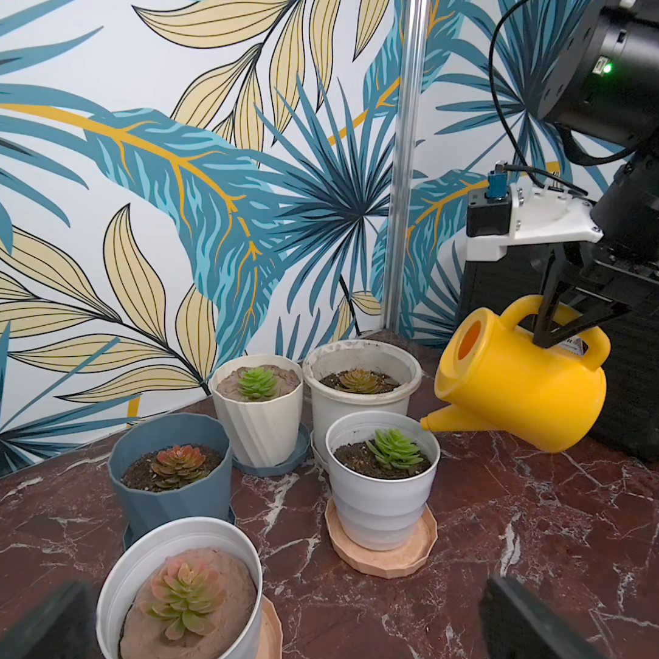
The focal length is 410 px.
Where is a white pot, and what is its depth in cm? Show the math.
Position in the image: (378, 505)
Edge pixels: (329, 465), (428, 494)
Span in the image = √((428 − 329)² + (494 − 465)²) = 103 px
True span ≈ 11.0 cm
Distance = focal length × true span / span in the image = 410 × 11.0 / 103 = 43.8 cm
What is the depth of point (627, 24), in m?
0.231
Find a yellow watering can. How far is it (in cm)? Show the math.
Position in the image: (520, 388)
Edge pixels: (508, 431), (534, 295)
Span in the image = √((534 − 508)² + (431 − 295)²) = 138 px
True span ≈ 12.2 cm
Distance = focal length × true span / span in the image = 410 × 12.2 / 138 = 36.2 cm
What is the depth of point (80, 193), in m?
0.590
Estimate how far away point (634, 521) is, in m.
0.523
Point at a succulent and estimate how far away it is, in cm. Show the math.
Position in the image: (187, 588)
Edge pixels: (151, 589), (215, 609)
Span in the image = √((215 − 151)² + (609 − 589)²) = 67 px
True span ≈ 5.4 cm
Distance = focal length × true span / span in the image = 410 × 5.4 / 67 = 33.0 cm
